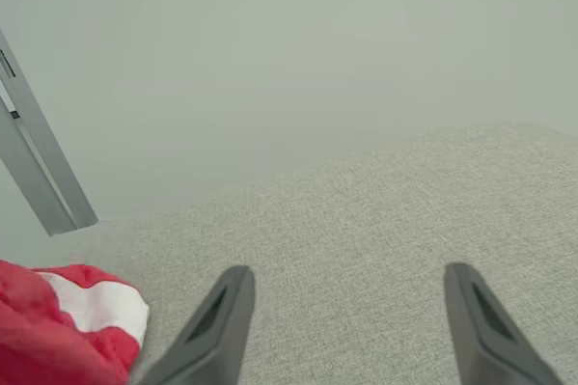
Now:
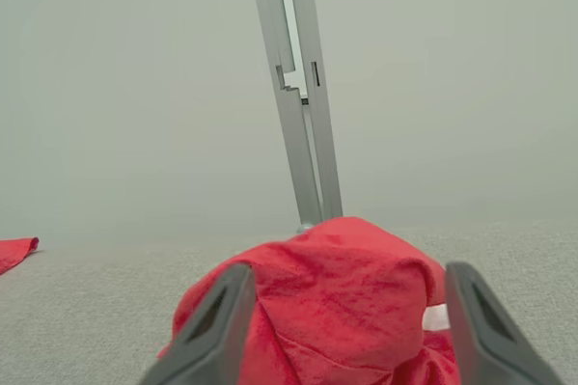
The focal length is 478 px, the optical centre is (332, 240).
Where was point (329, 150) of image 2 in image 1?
[56, 150]
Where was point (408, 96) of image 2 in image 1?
[126, 76]
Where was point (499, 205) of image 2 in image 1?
[257, 170]
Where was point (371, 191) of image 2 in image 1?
[121, 185]
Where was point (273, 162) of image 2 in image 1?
out of view
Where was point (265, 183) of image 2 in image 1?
out of view
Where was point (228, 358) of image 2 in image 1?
on the gripper
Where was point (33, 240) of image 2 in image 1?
out of view
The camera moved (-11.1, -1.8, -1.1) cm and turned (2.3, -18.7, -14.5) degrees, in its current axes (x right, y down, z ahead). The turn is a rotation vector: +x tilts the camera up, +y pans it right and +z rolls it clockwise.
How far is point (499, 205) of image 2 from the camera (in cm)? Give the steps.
Same point in image 1: (257, 170)
Lens distortion: small
With the camera's turn undone = (257, 170) rotated by (-2.3, 18.7, 14.5) degrees = (430, 192)
Disparity in x = 430 - 499 = -69 px
Pixels from centre = 430 - 332 = 98 px
Depth = (focal length * move right - pixels from centre * move ahead) / disparity = (478 * (-11.1) - 98 * (-1.1)) / (-69) = (-5305.8 - (-107.8)) / (-69) = -5198 / (-69) = 75.3 cm
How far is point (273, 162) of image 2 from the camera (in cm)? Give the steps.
Same point in image 1: out of view, so can't triangulate
Depth: about 78.2 cm
